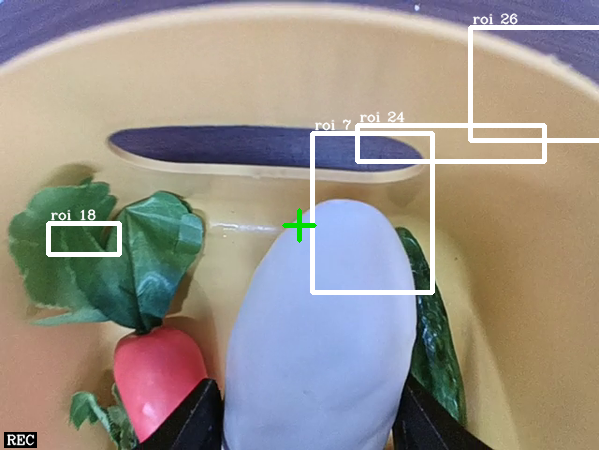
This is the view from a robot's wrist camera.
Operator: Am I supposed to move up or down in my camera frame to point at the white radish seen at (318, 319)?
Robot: up
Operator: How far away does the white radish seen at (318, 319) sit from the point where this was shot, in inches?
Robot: 2.9 in
